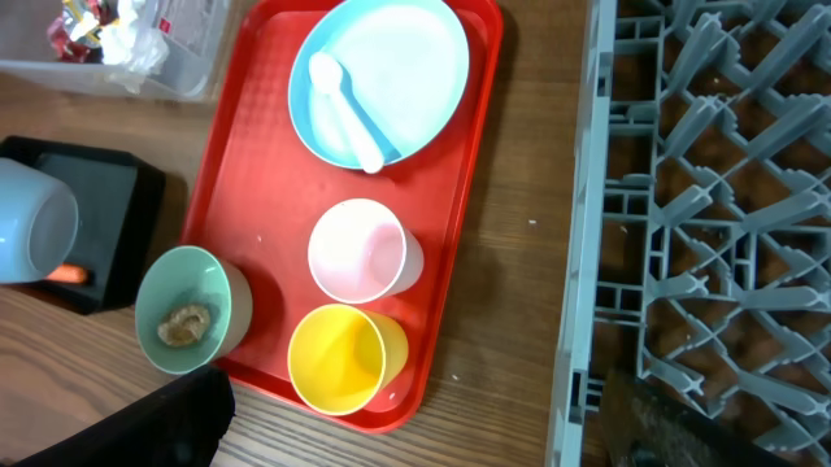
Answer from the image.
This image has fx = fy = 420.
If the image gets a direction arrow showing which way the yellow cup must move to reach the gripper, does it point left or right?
right
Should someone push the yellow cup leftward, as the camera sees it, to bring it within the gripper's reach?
no
